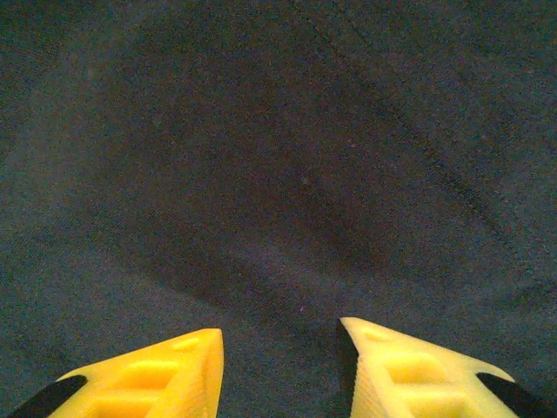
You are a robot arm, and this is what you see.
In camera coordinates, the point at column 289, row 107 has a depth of 9.9 cm.
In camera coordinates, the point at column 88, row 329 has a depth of 13.1 cm.
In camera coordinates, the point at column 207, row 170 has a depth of 10.7 cm.
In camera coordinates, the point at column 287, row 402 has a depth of 13.3 cm.
